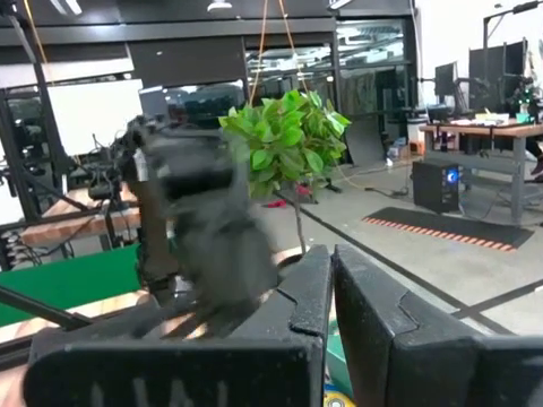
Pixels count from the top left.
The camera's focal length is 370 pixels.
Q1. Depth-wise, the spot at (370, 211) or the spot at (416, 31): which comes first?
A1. The spot at (370, 211).

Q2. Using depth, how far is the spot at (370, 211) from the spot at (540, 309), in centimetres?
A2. 184 cm.

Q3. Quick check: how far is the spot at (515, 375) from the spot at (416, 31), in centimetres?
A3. 577 cm.

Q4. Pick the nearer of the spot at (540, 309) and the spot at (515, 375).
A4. The spot at (515, 375).

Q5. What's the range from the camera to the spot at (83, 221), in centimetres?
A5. 159 cm.

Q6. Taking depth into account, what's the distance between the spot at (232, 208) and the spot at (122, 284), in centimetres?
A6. 135 cm.

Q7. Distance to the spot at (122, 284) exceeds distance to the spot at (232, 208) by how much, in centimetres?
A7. 120 cm.

